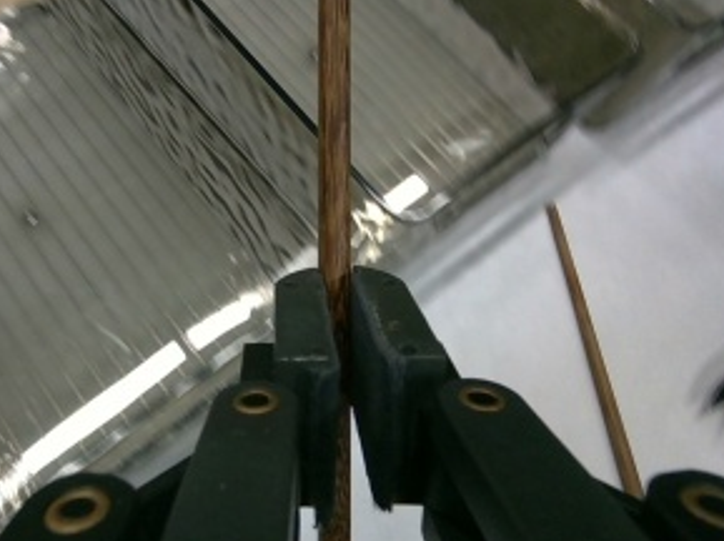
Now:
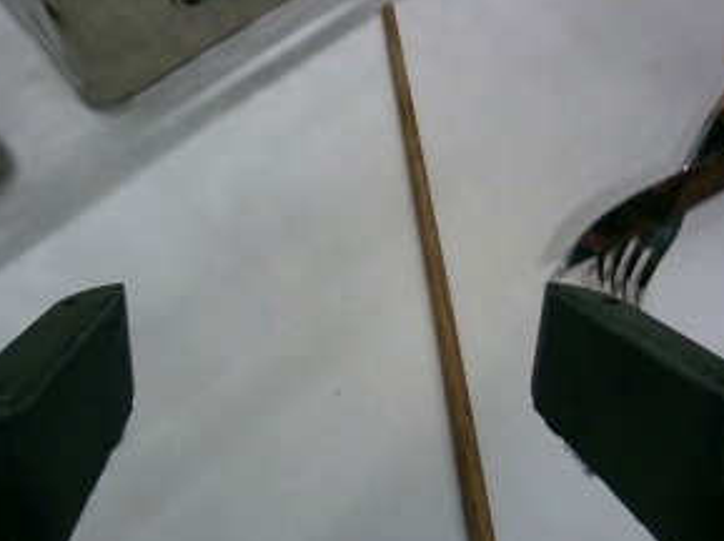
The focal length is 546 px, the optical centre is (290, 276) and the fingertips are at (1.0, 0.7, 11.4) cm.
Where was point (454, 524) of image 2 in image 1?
out of view
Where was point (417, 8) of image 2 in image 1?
[571, 206]
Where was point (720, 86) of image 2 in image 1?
out of view
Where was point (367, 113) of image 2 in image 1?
[545, 287]
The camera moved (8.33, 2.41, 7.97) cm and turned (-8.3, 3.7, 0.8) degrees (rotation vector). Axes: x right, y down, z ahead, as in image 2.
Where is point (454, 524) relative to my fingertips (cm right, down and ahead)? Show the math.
Same point in image 1: out of view, so can't triangulate
Depth by eye ≈ 17.2 cm
Right of the camera = (x - centre x) * depth / focal length = (454 - 290) * 17.2 / 546 = 5.2 cm
Down from the camera = (y - centre y) * depth / focal length = (524 - 276) * 17.2 / 546 = 7.8 cm
From the fingertips = (right, down, depth) - fingertips = (5.2, 7.8, 17.2) - (1.0, 0.7, 11.4) = (4.2, 7.1, 5.8) cm
Between the fingers? no
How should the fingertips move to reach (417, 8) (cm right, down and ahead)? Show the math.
Same point in image 1: (571, 206)
Lens distortion: small
Without the rotation = (571, 206) rotated by (8.3, -3.7, -0.8) degrees = (534, 123)
Shift in x = 534 - 417 = 117 px
Pixels from centre = 534 - 290 = 244 px
Depth = (focal length * move right - pixels from centre * move ahead) / shift = (546 * 8.33 - 244 * 7.97) / 117 = (4548.18 - 1944.68) / 117 = 2603.5 / 117 = 22.3 cm
Right of the camera = (x - centre x) * depth / focal length = (417 - 290) * 22.3 / 546 = 5.2 cm
Down from the camera = (y - centre y) * depth / focal length = (8 - 276) * 22.3 / 546 = -10.9 cm
From the fingertips = (right, down, depth) - fingertips = (5.2, -10.9, 22.3) - (1.0, 0.7, 11.4) = (4.2, -11.6, 10.9) cm
Between the fingers? no
